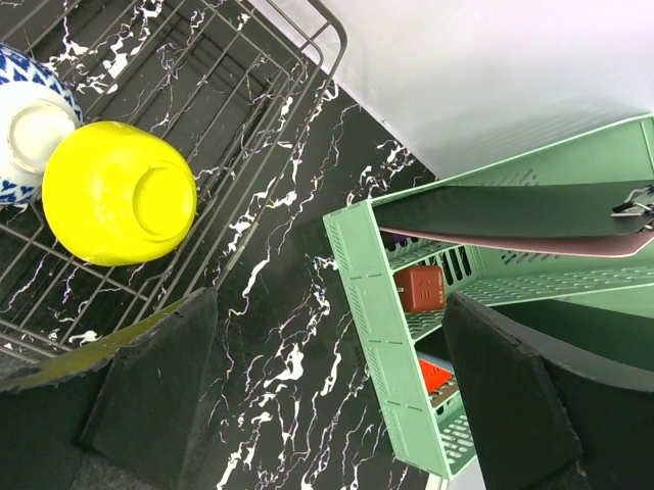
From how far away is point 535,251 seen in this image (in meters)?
0.314

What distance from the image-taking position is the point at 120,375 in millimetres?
83

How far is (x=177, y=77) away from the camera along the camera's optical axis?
421mm

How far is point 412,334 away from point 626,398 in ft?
1.343

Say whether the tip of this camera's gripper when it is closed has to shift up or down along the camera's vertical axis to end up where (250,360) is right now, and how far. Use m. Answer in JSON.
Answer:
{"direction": "down", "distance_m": 0.099}

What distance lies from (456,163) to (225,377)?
0.436 m

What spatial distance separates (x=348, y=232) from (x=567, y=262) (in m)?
0.299

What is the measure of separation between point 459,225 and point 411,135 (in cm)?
23.6

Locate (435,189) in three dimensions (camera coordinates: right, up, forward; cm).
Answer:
(13.8, 7.9, 52.8)

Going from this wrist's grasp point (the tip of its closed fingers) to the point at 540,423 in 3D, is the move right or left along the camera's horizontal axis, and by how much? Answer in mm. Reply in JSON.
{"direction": "right", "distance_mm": 45}

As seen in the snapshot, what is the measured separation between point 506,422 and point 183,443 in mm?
91

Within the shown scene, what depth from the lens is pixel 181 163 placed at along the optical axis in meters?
0.310

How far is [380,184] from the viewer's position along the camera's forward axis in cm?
56.0

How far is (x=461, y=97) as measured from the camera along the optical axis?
492 millimetres

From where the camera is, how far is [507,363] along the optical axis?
97 millimetres

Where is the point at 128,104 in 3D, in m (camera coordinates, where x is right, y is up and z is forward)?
(-0.199, 0.142, 0.390)

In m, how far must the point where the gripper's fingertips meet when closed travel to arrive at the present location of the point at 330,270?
0.345

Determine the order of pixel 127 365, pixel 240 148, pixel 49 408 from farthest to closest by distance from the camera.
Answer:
pixel 240 148 → pixel 127 365 → pixel 49 408

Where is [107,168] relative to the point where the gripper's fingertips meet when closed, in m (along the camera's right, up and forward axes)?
(-0.149, 0.074, 0.119)

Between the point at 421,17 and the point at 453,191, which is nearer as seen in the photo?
the point at 421,17

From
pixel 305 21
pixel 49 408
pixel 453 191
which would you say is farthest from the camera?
pixel 453 191

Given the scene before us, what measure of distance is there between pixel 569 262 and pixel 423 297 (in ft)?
0.676

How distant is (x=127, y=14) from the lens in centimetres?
40.1

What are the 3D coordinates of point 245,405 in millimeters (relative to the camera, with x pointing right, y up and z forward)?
(-88, -163, 414)

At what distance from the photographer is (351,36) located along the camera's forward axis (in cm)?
47.7

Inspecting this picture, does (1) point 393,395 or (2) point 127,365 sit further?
(1) point 393,395

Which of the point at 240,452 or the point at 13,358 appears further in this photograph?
the point at 240,452
